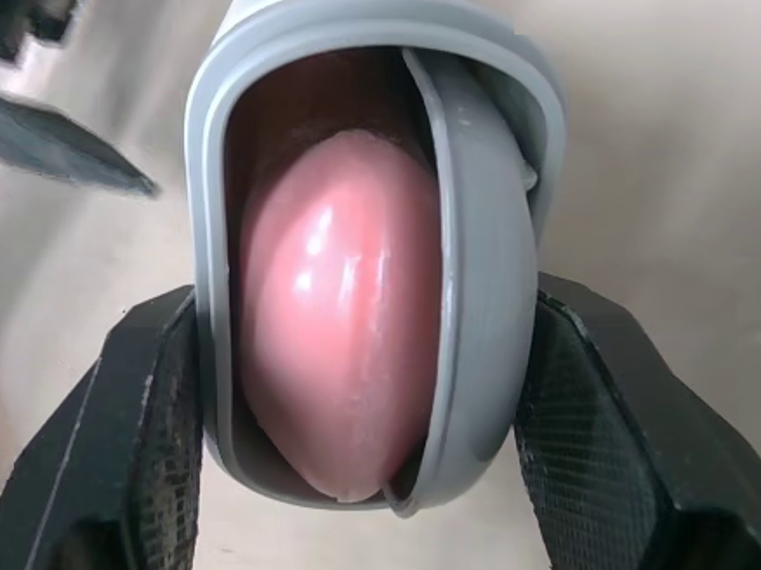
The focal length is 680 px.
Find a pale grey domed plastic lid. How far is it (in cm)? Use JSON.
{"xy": [490, 91], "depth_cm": 8.1}
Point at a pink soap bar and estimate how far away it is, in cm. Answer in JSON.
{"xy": [339, 254], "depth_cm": 6.6}
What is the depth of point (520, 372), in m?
0.072
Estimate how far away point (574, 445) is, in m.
0.070
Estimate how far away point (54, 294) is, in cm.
24.4
